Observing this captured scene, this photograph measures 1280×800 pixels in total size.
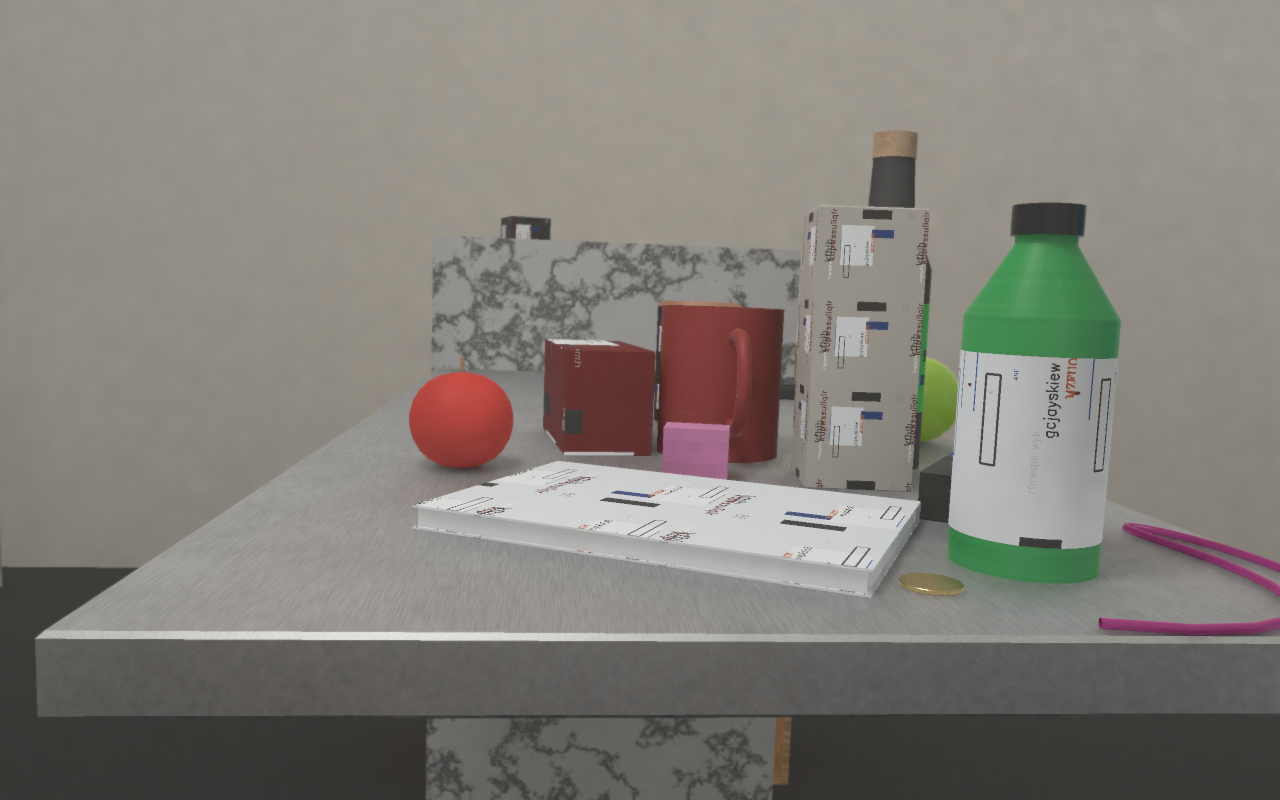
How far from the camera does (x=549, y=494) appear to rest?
1.631 ft

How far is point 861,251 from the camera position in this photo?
58.1 centimetres

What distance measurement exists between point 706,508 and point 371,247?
2806 mm

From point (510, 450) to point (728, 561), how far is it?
323mm

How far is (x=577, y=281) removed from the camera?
4.534 ft

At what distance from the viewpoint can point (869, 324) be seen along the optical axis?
58.5cm

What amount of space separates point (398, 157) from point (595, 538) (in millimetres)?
2861

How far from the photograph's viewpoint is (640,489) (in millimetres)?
518

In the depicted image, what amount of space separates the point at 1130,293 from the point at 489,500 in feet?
11.192

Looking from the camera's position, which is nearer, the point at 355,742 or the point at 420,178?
the point at 355,742

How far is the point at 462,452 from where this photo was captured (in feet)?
1.966

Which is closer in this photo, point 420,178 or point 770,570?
point 770,570

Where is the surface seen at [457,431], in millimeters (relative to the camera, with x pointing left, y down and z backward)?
(111, 19, -593)

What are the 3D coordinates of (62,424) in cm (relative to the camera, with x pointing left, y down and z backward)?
(181.0, 7.7, -304.9)

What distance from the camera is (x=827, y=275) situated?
0.583 meters

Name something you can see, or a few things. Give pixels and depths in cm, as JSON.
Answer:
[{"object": "bottle", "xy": [1035, 408], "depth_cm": 40.3}, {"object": "block", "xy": [696, 449], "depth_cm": 60.1}]

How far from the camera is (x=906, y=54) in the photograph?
319.3 centimetres

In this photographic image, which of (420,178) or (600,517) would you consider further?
(420,178)
